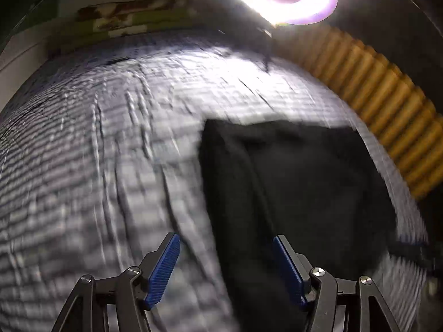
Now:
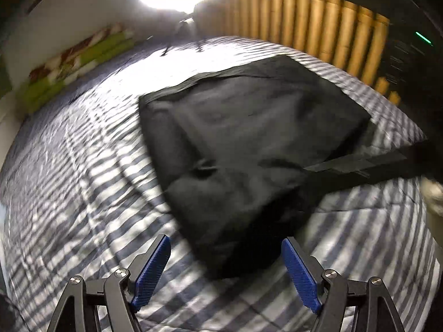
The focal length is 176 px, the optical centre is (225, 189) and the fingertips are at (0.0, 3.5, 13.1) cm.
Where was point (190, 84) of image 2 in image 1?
[270, 133]
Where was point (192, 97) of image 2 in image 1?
[271, 155]
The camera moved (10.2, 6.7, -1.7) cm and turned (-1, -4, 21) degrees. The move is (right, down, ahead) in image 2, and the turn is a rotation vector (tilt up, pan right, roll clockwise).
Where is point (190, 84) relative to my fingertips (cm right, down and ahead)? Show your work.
Same point in image 1: (270, 133)
Lens distortion: too large to triangulate
Depth by eye ≈ 24.7 cm
Right of the camera ≈ -5.8 cm
Down from the camera ≈ -17.3 cm
Offset = (right, down, depth) − fingertips = (-5.8, -17.3, 24.7) − (0.0, 3.5, 13.1) = (-5.8, -20.8, 11.6) cm
Would the fingertips close on that exact spot? no
